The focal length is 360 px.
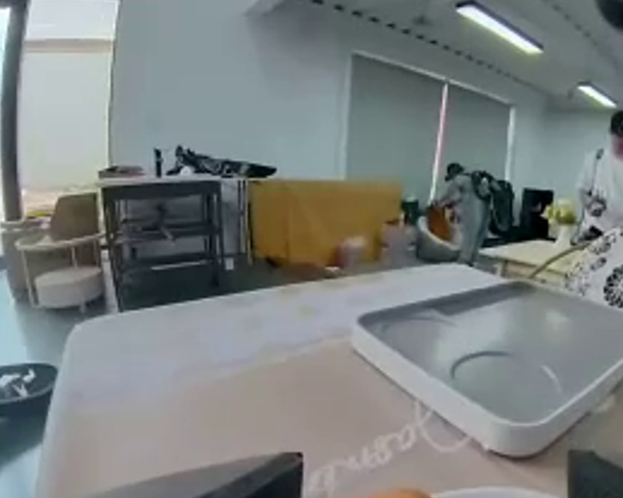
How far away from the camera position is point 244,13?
3.081 metres

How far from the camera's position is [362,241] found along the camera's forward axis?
3868 mm

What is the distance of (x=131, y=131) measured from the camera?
2967 mm

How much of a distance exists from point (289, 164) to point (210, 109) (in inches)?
34.46

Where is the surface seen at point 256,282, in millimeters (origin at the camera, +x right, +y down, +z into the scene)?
(-374, 222, 2529)

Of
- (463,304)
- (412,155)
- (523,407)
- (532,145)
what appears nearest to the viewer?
(523,407)

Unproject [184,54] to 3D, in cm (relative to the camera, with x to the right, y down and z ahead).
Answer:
(-111.8, -159.2, 298.7)

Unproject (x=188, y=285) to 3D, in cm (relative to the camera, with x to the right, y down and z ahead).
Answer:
(-78.5, 21.9, 239.9)

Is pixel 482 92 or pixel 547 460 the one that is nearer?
pixel 547 460

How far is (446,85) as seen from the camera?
4203 millimetres

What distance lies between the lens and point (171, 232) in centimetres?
211.2

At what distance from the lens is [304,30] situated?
3.331m

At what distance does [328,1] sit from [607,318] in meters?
3.755

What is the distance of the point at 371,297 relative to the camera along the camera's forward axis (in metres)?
0.450

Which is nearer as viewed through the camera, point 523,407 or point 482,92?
point 523,407

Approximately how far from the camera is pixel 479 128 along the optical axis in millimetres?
4560

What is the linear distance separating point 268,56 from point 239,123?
26.17 inches

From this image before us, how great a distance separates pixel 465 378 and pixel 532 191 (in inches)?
221.81

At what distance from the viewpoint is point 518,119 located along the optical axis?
15.557 ft

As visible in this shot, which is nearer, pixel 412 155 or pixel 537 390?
pixel 537 390

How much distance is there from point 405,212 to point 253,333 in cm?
415.4

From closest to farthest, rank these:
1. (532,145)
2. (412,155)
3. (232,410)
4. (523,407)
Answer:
1. (523,407)
2. (232,410)
3. (412,155)
4. (532,145)

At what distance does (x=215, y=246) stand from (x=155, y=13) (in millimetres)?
2066
